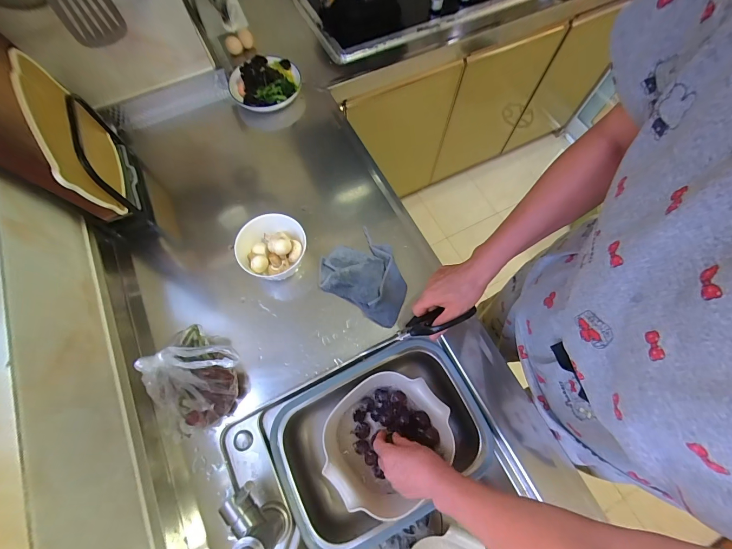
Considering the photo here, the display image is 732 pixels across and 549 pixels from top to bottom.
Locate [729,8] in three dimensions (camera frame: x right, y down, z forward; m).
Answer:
(0.226, -0.166, 0.199)

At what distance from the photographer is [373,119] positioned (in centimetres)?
105.4

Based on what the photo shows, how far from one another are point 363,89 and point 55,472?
97.5 cm

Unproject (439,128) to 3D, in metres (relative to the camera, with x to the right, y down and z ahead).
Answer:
(0.308, -0.612, 1.340)

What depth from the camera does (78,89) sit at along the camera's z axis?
0.686 metres

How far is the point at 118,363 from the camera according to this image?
1.708 ft

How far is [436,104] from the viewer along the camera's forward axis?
120.9 centimetres

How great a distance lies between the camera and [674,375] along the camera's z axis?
217mm

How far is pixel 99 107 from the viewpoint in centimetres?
72.2

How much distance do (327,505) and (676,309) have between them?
585 millimetres

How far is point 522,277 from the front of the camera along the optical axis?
625 millimetres

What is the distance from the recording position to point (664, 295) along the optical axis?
0.227m

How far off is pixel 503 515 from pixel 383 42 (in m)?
1.068

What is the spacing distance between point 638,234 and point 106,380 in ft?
2.227

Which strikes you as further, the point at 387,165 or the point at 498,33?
the point at 387,165

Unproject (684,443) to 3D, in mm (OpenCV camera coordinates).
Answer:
(212, 112, 212)

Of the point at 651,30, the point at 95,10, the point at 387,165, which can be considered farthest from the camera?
the point at 387,165

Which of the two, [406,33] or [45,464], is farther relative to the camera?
[406,33]

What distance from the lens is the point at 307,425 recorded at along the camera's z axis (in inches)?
24.00

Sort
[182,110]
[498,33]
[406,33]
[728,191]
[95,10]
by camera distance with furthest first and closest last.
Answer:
[498,33] > [406,33] > [182,110] > [95,10] > [728,191]

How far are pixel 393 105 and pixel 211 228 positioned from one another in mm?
706

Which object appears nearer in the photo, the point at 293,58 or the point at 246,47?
the point at 246,47

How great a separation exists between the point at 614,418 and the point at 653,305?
0.105 meters
